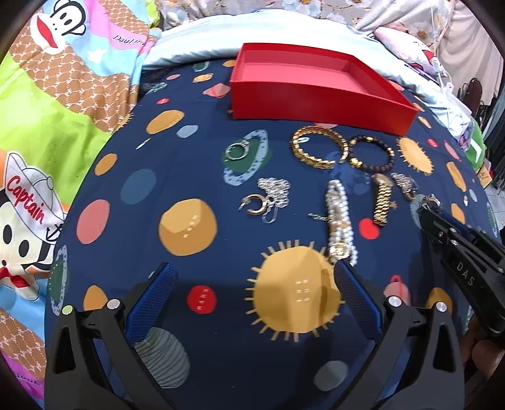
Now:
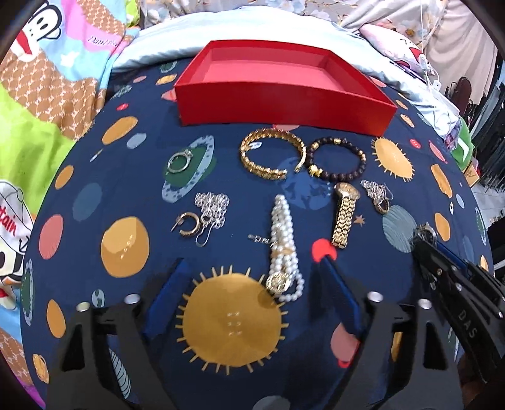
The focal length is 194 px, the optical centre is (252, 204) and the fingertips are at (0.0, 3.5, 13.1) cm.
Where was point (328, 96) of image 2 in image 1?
[360, 99]
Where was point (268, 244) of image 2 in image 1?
[325, 221]
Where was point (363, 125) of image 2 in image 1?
[389, 125]
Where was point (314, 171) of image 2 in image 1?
[355, 163]
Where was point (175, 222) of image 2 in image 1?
[241, 203]
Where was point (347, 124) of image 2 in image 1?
[375, 124]
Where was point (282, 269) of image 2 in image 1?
[340, 240]
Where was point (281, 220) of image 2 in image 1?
[338, 200]
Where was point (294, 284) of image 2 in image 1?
[350, 254]
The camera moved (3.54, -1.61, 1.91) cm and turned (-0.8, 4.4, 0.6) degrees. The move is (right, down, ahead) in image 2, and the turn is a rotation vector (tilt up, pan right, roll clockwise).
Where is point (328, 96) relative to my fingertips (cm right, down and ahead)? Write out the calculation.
In image 1: (360, 99)
Lens distortion: too large to triangulate
Depth: about 15.7 cm
Right of the camera: about 7.4 cm
Down from the camera: about -10.6 cm
Offset = (right, down, depth) - fingertips = (7.4, -10.6, 15.7) - (0.0, 3.5, 13.1) = (7.4, -14.1, 2.6) cm
Between the fingers? no
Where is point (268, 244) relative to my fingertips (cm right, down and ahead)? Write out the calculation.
In image 1: (325, 221)
Lens distortion: too large to triangulate
Depth: about 12.9 cm
Right of the camera = (x - centre x) * depth / focal length = (268 - 252) * 12.9 / 194 = 1.1 cm
Down from the camera = (y - centre y) * depth / focal length = (244 - 204) * 12.9 / 194 = 2.7 cm
Offset = (right, down, depth) - fingertips = (1.1, 2.7, 12.9) - (0.0, 3.5, 13.1) = (1.1, -0.8, -0.2) cm
Between the fingers? yes
